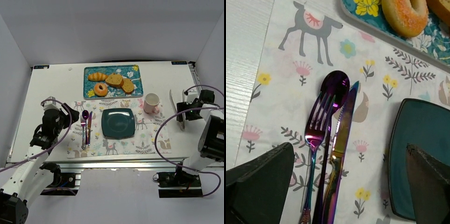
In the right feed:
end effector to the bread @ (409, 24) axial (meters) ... 0.256
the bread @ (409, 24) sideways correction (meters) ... 0.083 right
